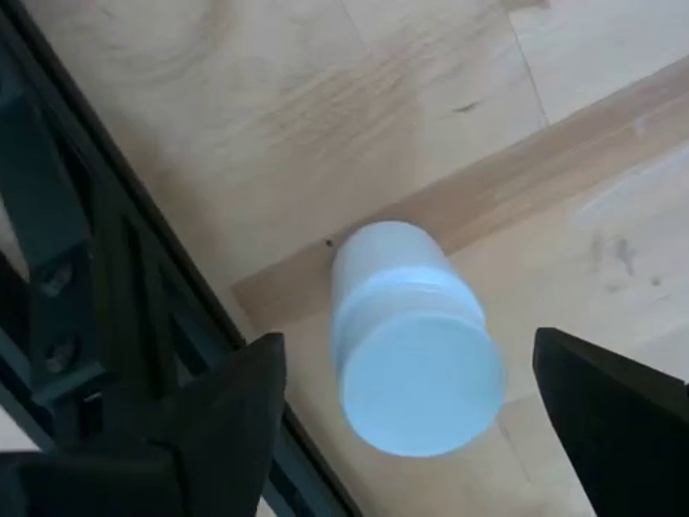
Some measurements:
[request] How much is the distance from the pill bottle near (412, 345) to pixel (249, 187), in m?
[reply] 0.085m
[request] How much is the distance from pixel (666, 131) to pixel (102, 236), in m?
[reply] 0.183m
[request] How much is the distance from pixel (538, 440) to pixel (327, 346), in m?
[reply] 0.102m
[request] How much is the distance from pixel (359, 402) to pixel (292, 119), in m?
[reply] 0.093m
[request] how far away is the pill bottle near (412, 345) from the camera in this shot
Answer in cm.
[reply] 10.1cm
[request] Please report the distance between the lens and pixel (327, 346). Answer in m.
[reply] 0.177m
